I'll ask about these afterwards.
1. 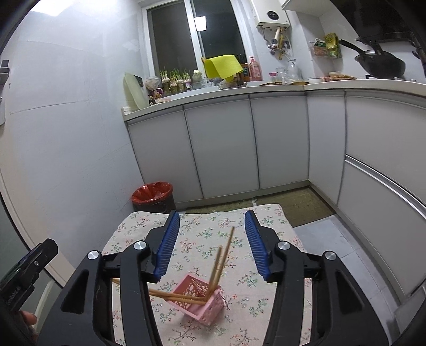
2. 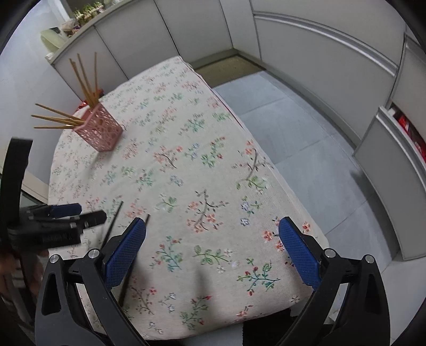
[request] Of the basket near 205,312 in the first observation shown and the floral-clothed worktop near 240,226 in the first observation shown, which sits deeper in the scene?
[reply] floral-clothed worktop
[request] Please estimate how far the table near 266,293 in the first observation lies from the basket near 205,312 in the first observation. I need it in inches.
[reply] 6.4
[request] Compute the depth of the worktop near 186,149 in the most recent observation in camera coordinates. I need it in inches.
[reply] 10.3
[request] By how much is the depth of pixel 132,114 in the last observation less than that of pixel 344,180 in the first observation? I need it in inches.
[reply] 11.3
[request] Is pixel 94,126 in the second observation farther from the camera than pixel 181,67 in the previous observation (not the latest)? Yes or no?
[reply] no
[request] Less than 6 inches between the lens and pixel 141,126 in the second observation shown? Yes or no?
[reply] no
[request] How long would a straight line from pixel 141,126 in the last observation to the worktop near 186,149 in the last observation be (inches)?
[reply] 6.3
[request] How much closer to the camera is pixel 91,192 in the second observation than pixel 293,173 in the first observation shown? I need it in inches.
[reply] 32.2
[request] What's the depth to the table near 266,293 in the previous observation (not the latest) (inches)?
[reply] 11.3
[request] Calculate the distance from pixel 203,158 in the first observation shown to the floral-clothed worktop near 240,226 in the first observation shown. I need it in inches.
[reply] 24.6
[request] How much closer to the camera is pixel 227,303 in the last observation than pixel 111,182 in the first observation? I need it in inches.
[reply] 23.9
